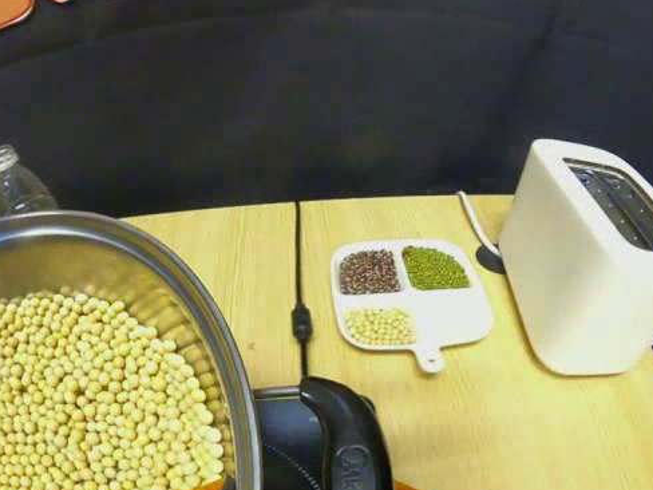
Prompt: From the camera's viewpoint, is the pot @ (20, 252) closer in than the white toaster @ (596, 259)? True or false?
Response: true

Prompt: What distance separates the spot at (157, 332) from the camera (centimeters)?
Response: 19.2 centimeters

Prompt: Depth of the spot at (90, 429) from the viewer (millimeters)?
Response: 158 millimeters

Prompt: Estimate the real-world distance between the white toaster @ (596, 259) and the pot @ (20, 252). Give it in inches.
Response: 14.8 inches

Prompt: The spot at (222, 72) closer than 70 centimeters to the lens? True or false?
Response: true

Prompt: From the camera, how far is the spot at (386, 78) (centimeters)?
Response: 50.7 centimeters

